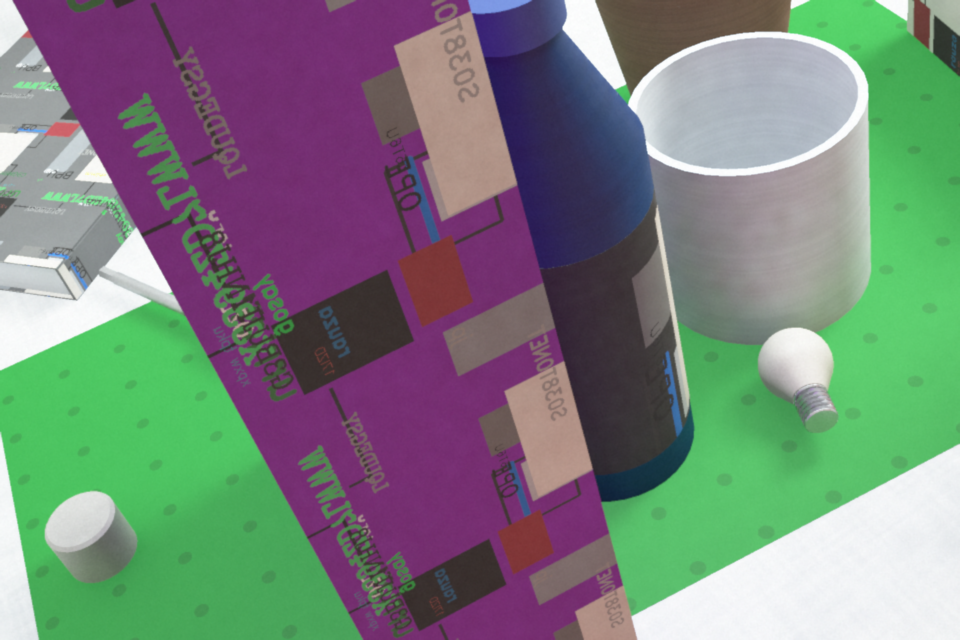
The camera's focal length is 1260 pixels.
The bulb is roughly 22 millimeters across.
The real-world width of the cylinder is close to 25 millimeters.
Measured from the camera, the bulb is 420 millimeters away.
